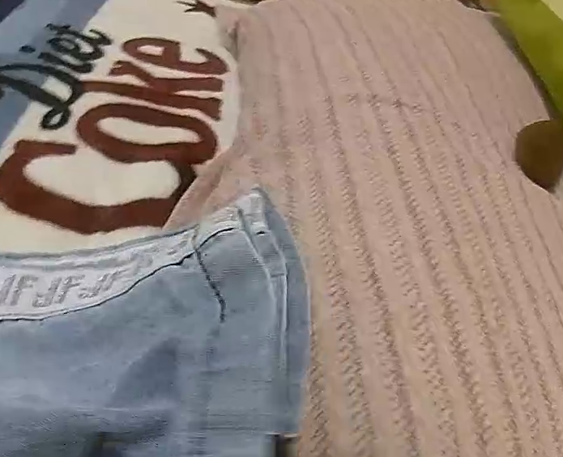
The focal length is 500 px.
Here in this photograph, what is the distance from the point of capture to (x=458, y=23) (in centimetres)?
34.1

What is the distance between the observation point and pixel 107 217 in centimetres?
22.0

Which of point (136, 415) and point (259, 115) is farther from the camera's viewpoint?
point (259, 115)

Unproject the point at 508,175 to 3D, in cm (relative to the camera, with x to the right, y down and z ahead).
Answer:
(11.2, -3.0, 22.7)

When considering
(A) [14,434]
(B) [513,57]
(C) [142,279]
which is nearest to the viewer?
(A) [14,434]

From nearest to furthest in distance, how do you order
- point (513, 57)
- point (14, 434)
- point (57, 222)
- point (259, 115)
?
point (14, 434), point (57, 222), point (259, 115), point (513, 57)

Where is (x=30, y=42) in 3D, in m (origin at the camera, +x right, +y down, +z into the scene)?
(-0.174, -0.146, 0.318)

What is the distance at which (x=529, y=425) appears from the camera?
12.9 centimetres

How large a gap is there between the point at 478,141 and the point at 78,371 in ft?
0.689

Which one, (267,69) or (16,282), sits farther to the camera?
(267,69)

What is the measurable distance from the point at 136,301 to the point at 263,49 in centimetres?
21.0

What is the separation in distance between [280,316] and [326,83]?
148 mm

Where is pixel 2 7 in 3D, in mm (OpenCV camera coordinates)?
(-224, -204, 352)

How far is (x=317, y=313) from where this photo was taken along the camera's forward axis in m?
0.150

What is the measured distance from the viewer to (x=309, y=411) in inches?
4.98

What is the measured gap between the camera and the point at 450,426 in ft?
0.406

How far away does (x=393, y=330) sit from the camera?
14.5 centimetres

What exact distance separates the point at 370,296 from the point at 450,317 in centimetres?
2.7

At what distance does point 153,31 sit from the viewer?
1.248 ft

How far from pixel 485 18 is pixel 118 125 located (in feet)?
0.996

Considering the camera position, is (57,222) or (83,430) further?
(57,222)

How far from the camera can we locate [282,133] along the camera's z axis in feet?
0.735

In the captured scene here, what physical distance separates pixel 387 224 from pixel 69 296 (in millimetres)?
113
